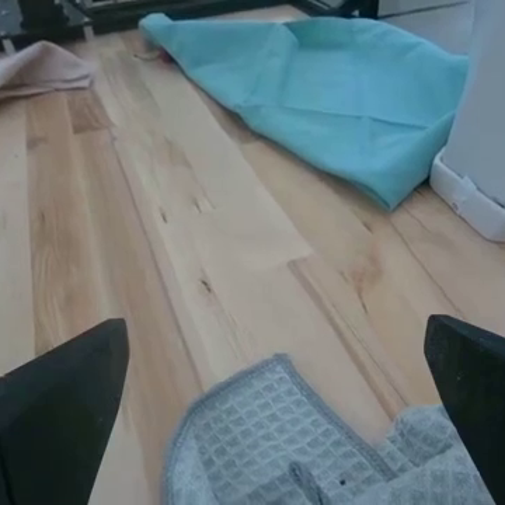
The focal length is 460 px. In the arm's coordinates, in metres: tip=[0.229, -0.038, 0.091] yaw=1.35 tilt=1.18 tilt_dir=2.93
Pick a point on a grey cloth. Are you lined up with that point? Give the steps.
Grey cloth: at (265, 448)
Where the gripper would land if it went straight down: (266, 485)
Gap right in the picture ≈ 0.000 m
Gap up in the picture ≈ 0.016 m
Picture right, in the arm's axes = (cos(yaw), sin(yaw)) = (cos(1.35), sin(1.35)) = (0.219, 0.976)
Picture up, in the arm's axes = (-sin(yaw), cos(yaw)) = (-0.976, 0.219)
Move = gap right × picture right + gap up × picture up = 0.000 × (0.219, 0.976) + 0.016 × (-0.976, 0.219) = (-0.016, 0.004) m
Target = tip + move = (0.229, -0.038) + (-0.016, 0.004) = (0.213, -0.034) m
Distance to move = √((-0.016)² + 0.004²) = 0.016 m
Lined up (within 0.02 m)? 0.016 < 0.02, so yes
